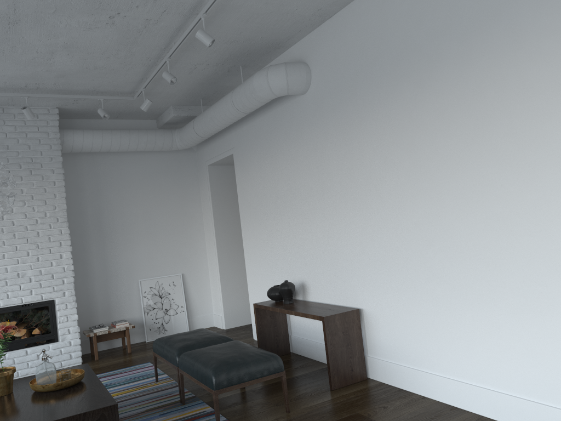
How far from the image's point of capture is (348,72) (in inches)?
166

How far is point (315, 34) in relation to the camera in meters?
4.59

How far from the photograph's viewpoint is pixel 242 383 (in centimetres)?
353

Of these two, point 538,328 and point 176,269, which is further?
point 176,269

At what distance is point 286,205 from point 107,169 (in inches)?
120

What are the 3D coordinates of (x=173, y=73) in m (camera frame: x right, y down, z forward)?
(-1.18, -1.51, 5.37)

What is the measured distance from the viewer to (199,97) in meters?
6.42

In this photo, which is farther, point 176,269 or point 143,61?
point 176,269

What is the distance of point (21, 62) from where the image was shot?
458 centimetres

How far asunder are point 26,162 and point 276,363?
4.15m

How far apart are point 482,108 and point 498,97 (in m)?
0.12

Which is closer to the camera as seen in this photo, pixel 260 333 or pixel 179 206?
pixel 260 333

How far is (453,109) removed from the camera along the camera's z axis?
3.28 meters

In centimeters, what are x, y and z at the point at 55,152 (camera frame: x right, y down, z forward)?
(-280, -72, 606)

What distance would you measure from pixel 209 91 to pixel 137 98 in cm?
91

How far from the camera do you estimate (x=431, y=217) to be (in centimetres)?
352

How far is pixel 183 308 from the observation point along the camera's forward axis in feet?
23.7

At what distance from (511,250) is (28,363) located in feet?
17.8

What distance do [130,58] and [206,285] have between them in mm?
3801

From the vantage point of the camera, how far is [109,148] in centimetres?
656

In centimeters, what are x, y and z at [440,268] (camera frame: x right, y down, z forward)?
(115, 42, 349)

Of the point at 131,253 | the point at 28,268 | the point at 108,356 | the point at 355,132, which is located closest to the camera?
the point at 355,132

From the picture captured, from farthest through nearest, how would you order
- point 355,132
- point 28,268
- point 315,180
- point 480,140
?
1. point 28,268
2. point 315,180
3. point 355,132
4. point 480,140
